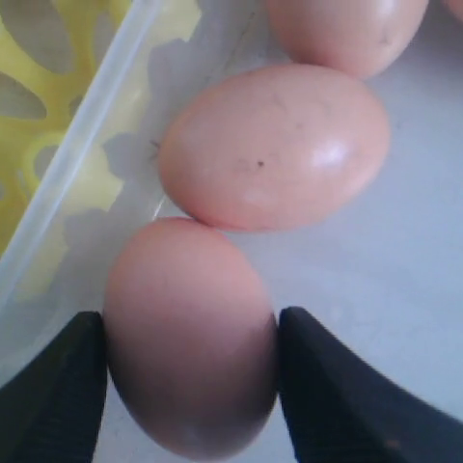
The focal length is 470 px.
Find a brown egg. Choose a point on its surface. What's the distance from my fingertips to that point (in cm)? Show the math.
Where the fingertips would meet: at (190, 346), depth ~ 12.0 cm
Brown egg: at (355, 38), depth ~ 11.8 cm
Ahead = object depth - fingertip depth = 11.8 - 12.0 = -0.2 cm
Right of the fingertips ~ 4.1 cm
Down from the fingertips ~ -7.7 cm
Total distance = sqrt(ahead**2 + right**2 + down**2) = sqrt((-0.2)**2 + 4.1**2 + (-7.7)**2) = 8.7 cm
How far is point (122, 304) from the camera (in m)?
0.100
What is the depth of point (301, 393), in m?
0.079
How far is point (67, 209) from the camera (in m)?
0.114
